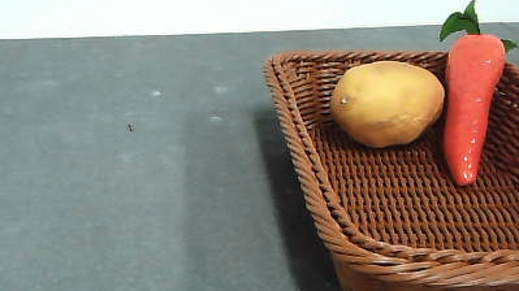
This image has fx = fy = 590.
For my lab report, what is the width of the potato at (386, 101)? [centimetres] 8.0cm
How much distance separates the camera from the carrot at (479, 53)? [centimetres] 44.4cm
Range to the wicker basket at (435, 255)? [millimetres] 259mm
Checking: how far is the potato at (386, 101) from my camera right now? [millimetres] 420mm
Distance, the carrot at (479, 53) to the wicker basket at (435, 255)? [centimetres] 25.7cm
